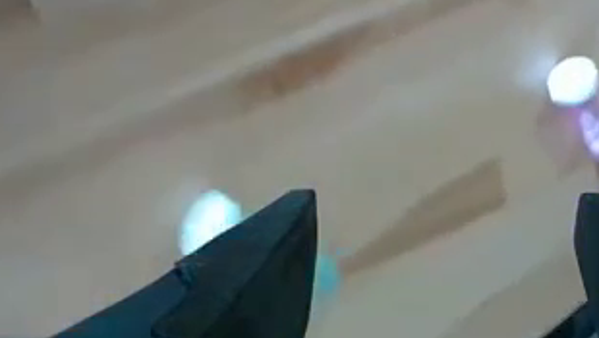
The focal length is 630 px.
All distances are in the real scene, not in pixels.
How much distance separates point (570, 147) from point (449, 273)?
0.102m

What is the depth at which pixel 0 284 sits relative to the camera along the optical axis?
0.237m

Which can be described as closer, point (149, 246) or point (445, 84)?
point (149, 246)

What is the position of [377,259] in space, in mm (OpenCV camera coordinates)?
(38, 43, 304)

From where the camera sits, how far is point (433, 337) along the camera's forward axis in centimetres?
33.5

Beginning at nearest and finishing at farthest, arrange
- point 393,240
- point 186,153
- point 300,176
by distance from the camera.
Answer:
point 186,153 < point 300,176 < point 393,240

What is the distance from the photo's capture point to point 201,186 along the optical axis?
25.5cm

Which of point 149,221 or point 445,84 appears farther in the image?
point 445,84

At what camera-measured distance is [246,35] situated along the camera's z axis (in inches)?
9.59

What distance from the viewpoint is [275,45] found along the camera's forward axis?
24.9 cm

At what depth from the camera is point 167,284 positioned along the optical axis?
7.5 centimetres

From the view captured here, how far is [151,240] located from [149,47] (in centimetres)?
7.4

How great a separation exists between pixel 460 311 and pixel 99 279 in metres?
0.187

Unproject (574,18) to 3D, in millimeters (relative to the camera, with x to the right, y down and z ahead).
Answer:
(147, -80, 312)

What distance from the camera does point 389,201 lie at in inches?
11.66

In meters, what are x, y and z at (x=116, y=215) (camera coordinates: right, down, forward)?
(-0.066, 0.016, 0.246)

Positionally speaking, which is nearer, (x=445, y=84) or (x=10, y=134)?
(x=10, y=134)

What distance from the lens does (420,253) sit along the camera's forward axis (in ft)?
1.030

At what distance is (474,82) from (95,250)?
0.181m

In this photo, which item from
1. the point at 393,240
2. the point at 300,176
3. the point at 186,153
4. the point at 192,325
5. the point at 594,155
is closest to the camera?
the point at 192,325

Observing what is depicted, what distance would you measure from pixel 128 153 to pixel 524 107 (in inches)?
7.71

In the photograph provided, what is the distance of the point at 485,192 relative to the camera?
32.1cm
